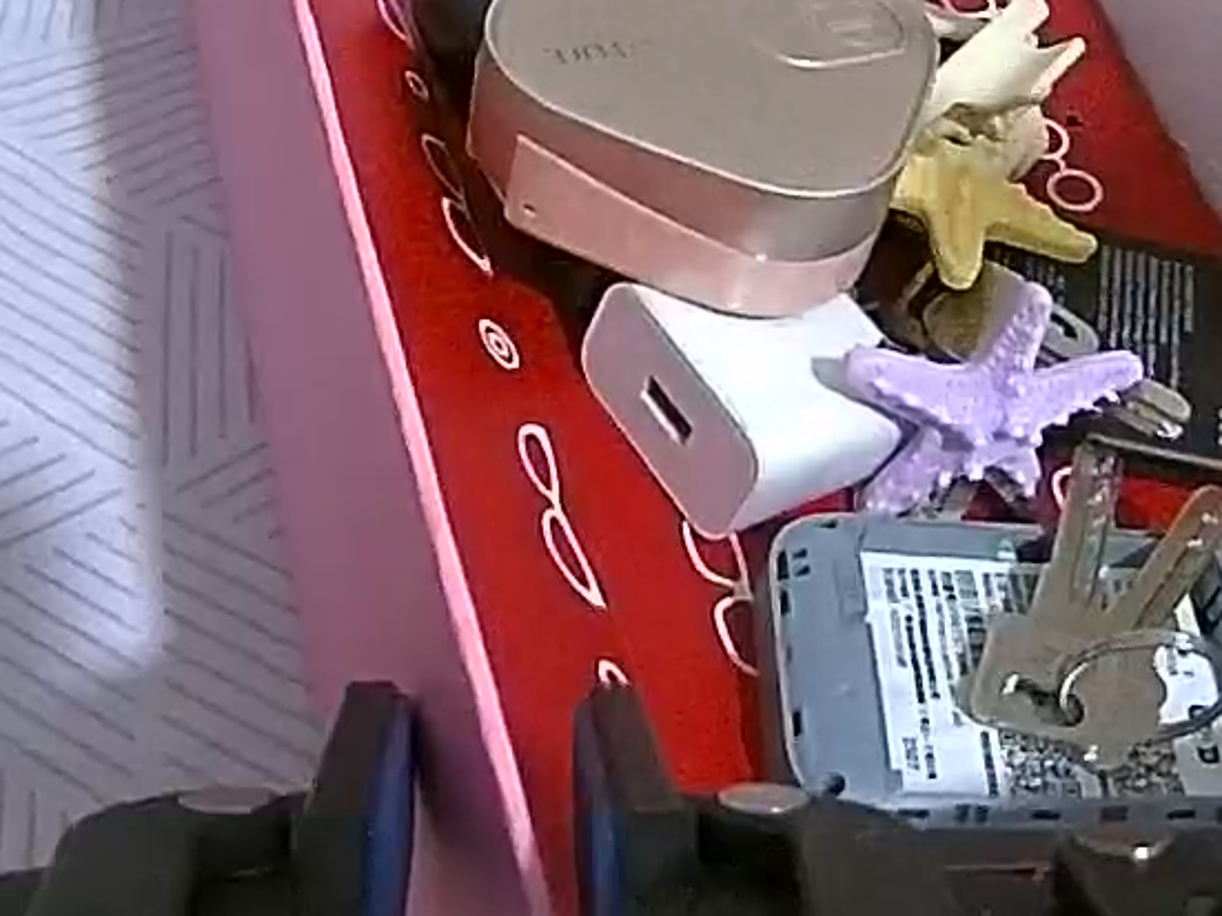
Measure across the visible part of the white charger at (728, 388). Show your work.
Physical size ≈ 4.4 cm
Edges: (622, 426), (879, 336)
Size in pixels = √((879 - 622)² + (426 - 336)²) = 272 px
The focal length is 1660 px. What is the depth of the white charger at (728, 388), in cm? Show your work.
Depth = focal length · physical size / size in pixels = 1660 · 4.4 / 272 = 26.9 cm
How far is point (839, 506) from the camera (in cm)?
26.5
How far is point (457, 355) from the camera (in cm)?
26.4
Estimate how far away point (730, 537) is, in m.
0.26
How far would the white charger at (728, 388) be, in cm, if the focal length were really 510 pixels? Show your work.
Depth = focal length · physical size / size in pixels = 510 · 4.4 / 272 = 8.2 cm
